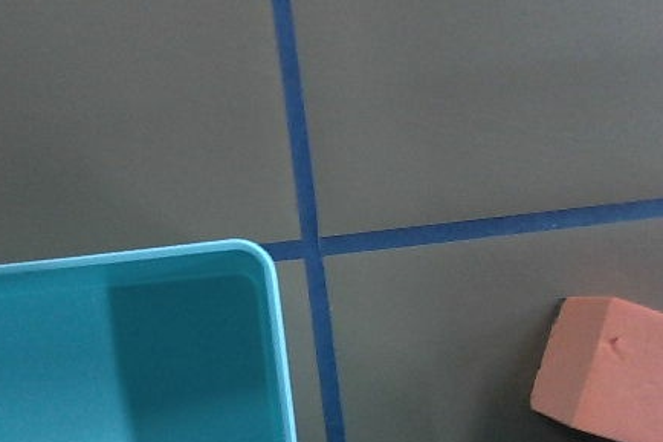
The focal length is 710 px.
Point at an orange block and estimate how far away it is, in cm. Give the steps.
Location: (637, 375)
Endpoints: (617, 440), (657, 313)
Apparent size = √((657 - 617)² + (440 - 313)²) = 133 px
True size ≈ 5.9 cm
Depth = focal length · true size / apparent size = 710 · 5.9 / 133 = 31.5 cm
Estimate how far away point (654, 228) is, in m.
0.37
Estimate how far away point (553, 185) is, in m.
0.37
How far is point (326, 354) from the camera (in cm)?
37.5
